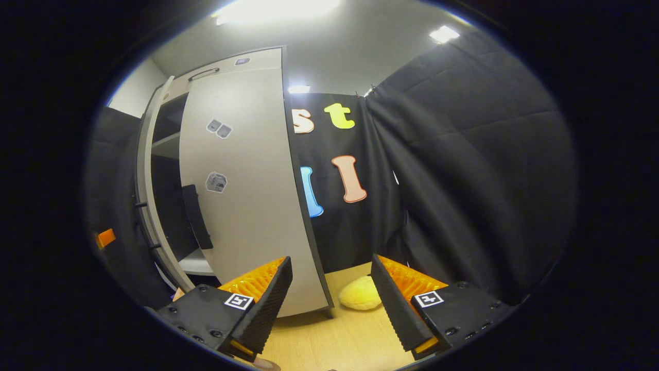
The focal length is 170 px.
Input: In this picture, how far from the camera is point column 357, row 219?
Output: Its depth is about 90.7 cm.
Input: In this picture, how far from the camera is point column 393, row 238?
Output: Its depth is about 95.2 cm.
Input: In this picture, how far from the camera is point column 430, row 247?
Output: Its depth is about 76.6 cm.
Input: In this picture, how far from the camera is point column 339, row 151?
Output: Its depth is about 94.8 cm.
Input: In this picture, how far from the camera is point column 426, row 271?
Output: Its depth is about 73.0 cm.
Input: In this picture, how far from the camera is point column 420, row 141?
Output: Its depth is about 75.4 cm.
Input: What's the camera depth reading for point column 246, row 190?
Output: That's 31.1 cm.
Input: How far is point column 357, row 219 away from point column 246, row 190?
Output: They're about 70.8 cm apart.
